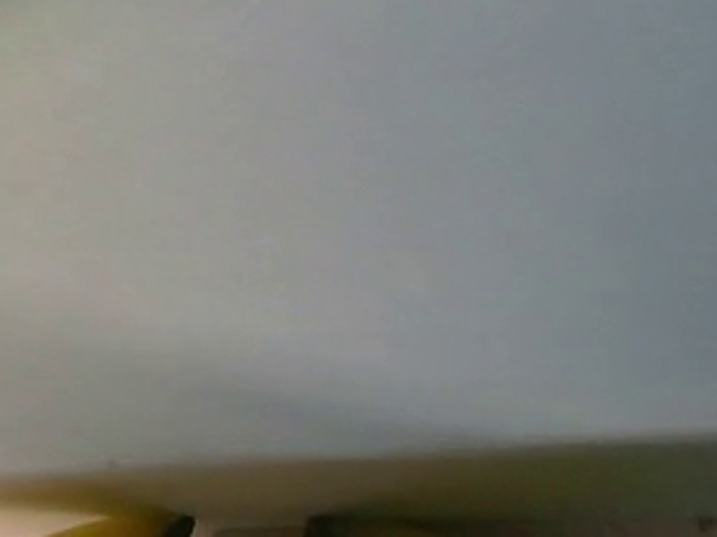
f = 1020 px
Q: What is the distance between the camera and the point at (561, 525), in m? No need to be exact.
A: 0.09
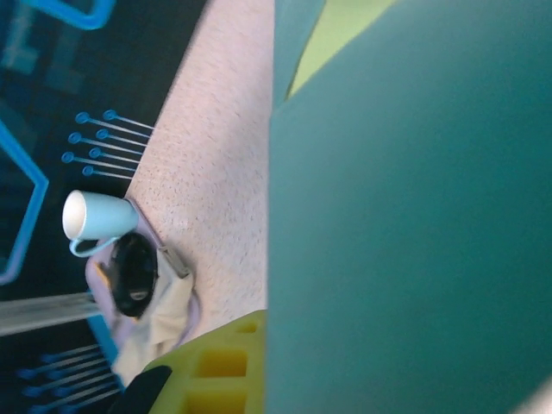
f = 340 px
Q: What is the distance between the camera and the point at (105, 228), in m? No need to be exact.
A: 0.58
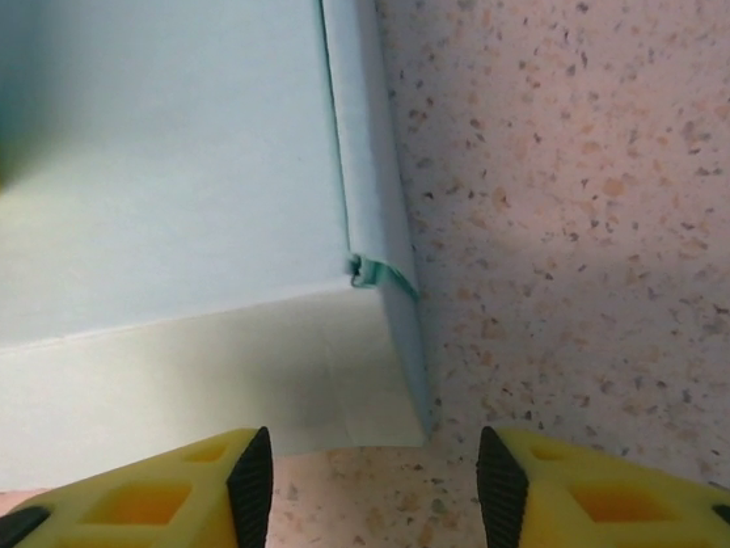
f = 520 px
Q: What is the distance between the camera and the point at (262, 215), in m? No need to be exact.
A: 0.09
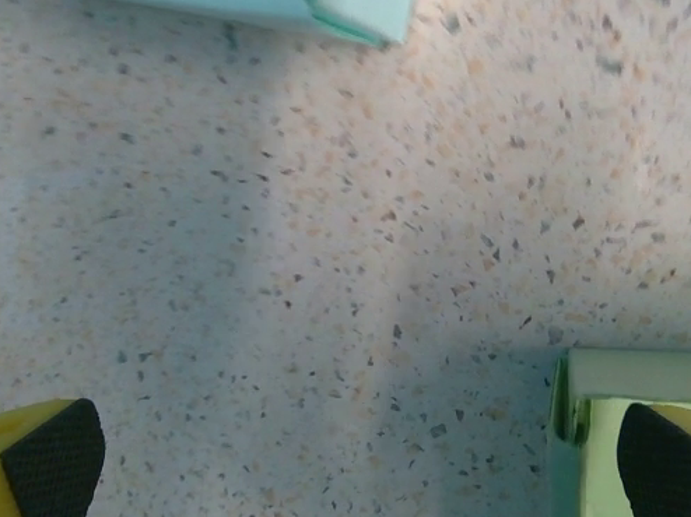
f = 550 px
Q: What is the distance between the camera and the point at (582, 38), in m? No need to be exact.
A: 0.12
